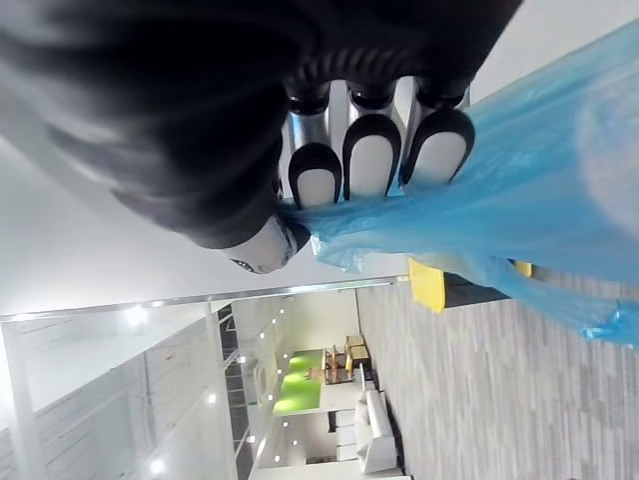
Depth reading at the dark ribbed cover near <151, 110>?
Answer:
approximately 4.9 centimeters
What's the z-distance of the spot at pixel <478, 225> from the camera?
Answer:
approximately 10.9 centimeters
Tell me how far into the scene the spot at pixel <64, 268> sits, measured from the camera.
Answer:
approximately 102.6 centimeters
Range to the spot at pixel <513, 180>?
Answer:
approximately 10.5 centimeters
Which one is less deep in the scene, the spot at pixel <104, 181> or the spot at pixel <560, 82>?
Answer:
the spot at pixel <104, 181>
